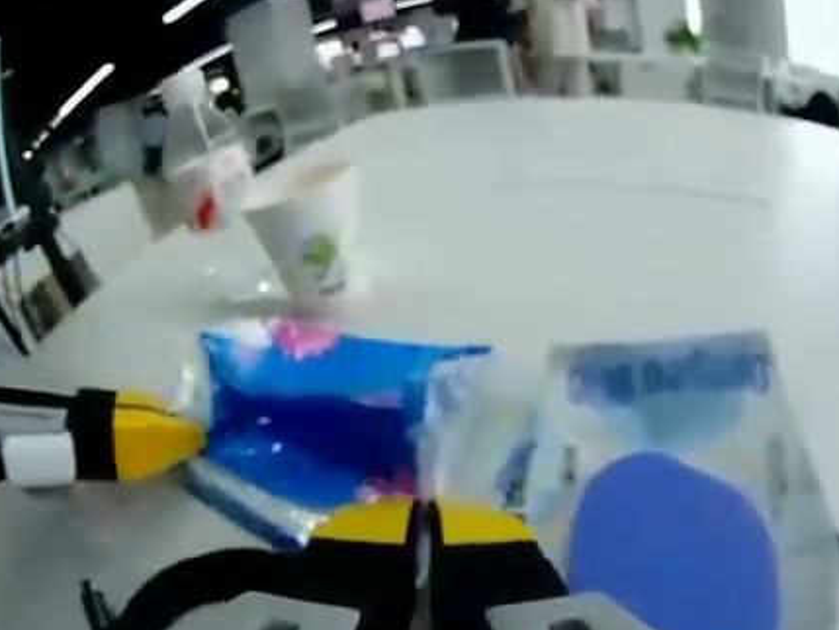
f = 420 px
grip width for the paper cup at x=308, y=235 - 0.057 m
sensor-to-blue packet at x=329, y=415 distance - 0.152 m
the blue disc at x=662, y=513 compared to the paper cup at x=308, y=235, nearer - the blue disc
